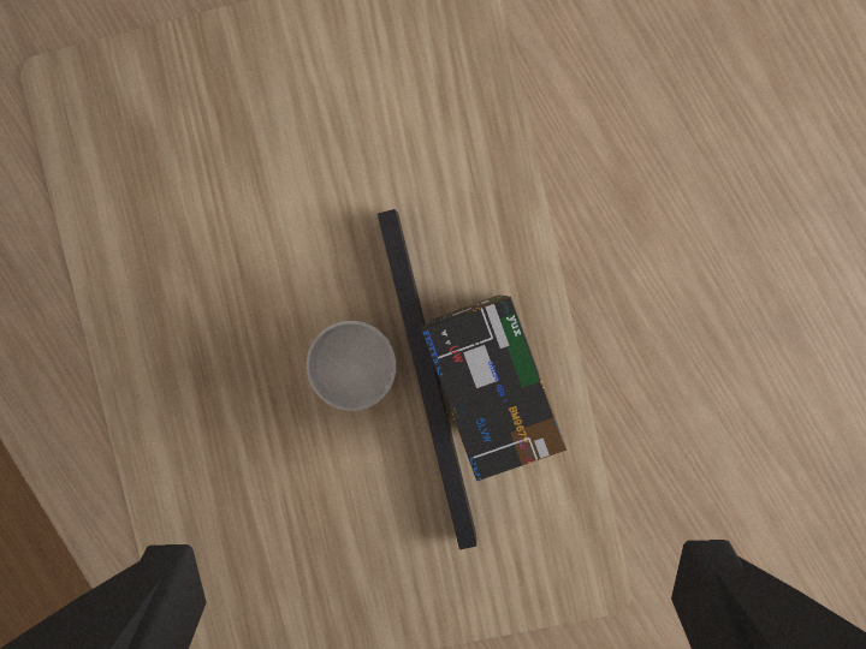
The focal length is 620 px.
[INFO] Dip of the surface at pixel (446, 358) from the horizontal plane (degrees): 0
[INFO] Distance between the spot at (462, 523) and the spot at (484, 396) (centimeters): 16.3
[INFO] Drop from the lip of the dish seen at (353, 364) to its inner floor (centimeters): 1.7
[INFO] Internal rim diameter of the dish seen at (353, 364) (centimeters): 6.6
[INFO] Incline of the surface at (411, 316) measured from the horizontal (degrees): 0
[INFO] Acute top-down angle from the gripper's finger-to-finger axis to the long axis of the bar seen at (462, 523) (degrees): 77
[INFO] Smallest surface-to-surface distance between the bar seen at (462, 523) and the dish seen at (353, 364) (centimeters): 1.4
